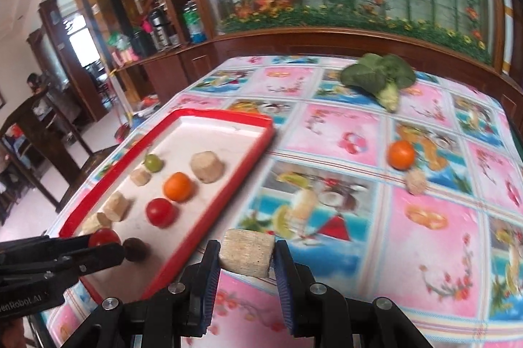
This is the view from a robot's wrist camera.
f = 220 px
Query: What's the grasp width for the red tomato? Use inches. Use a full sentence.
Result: Measured across, the red tomato comes to 1.3 inches.
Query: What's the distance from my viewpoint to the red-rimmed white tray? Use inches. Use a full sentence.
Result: The distance between the lens and the red-rimmed white tray is 13.3 inches.
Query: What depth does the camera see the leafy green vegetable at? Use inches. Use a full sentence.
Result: The leafy green vegetable lies at roughly 10.7 inches from the camera.
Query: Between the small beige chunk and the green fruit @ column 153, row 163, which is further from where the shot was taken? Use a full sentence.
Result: Comparing the small beige chunk and the green fruit @ column 153, row 163, the more distant object is the green fruit.
